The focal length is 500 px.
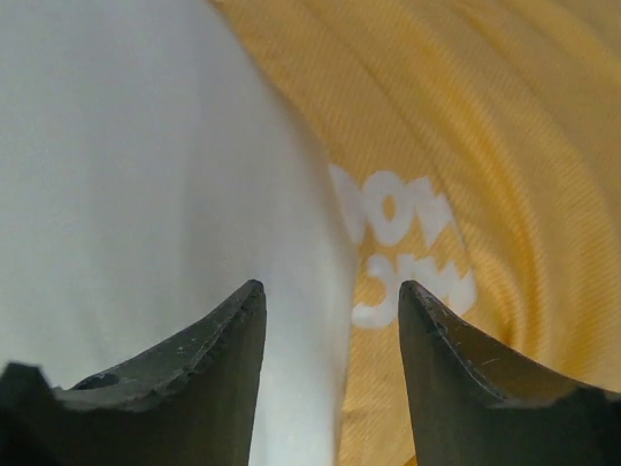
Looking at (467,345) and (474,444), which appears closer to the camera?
(474,444)

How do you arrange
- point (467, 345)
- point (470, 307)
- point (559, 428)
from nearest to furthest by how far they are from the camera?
point (559, 428)
point (467, 345)
point (470, 307)

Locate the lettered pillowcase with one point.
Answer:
(554, 163)

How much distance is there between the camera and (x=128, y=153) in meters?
0.21

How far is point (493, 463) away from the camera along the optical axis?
2.38 inches

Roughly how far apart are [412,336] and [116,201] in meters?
0.15

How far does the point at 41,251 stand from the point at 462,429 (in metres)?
0.20

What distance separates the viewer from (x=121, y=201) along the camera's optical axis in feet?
0.70

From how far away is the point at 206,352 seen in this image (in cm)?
9.1

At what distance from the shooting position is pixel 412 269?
0.20 metres

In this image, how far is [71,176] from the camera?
0.21 meters

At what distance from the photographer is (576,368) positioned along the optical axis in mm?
236

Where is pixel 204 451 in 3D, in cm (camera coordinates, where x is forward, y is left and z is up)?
(8.0, 1.7, -3.5)

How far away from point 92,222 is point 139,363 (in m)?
0.14

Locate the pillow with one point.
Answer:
(47, 163)

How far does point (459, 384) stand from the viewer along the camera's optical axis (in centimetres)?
7.5

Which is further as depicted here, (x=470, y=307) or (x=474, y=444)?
(x=470, y=307)

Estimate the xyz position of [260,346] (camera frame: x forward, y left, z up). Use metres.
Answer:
(0.135, 0.013, -0.031)
